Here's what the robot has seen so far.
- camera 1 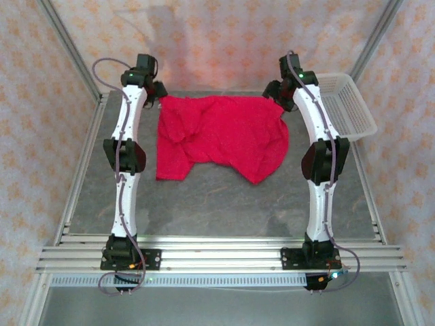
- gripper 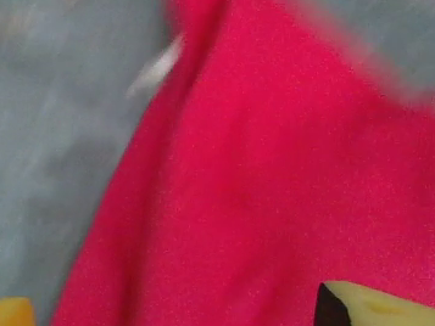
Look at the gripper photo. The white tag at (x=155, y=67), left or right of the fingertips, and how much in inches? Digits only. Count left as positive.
0.4
